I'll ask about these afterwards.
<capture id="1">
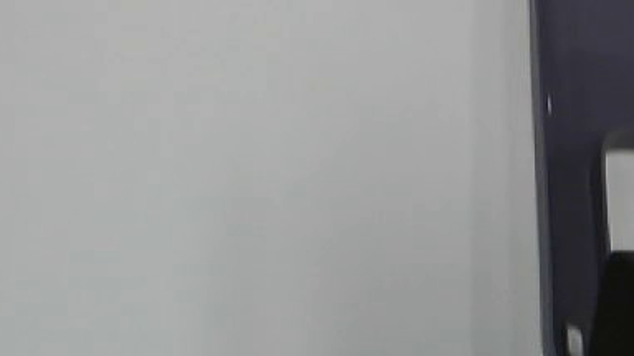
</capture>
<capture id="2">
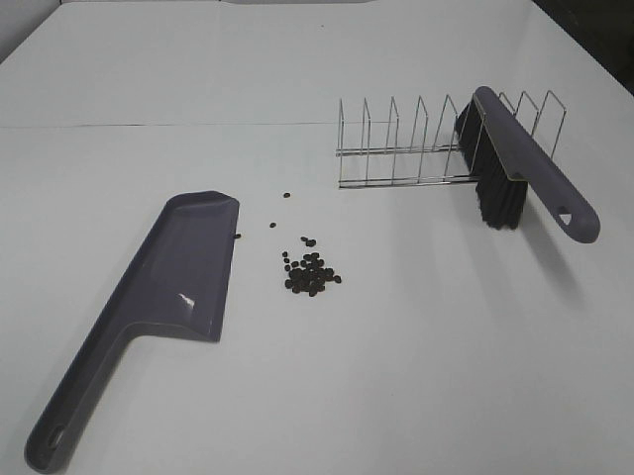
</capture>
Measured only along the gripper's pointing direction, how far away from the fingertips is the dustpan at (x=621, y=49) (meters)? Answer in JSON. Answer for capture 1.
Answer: {"value_m": 0.336}
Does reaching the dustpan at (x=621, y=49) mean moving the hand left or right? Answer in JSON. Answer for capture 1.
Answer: {"value": "right"}
